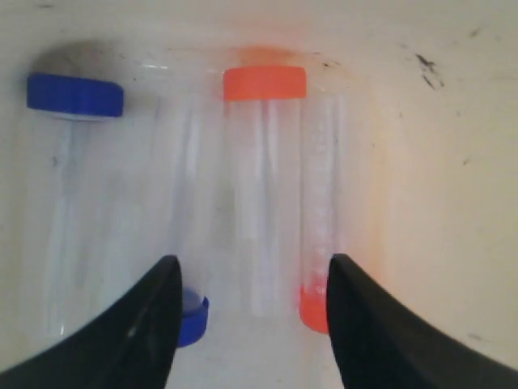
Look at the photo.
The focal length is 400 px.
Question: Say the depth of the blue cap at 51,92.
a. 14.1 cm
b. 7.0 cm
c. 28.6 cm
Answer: a. 14.1 cm

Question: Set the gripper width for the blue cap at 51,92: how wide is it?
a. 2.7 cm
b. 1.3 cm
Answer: b. 1.3 cm

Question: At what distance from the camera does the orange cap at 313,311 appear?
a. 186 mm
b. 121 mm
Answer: a. 186 mm

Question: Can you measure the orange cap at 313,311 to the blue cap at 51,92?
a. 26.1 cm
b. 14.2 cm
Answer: b. 14.2 cm

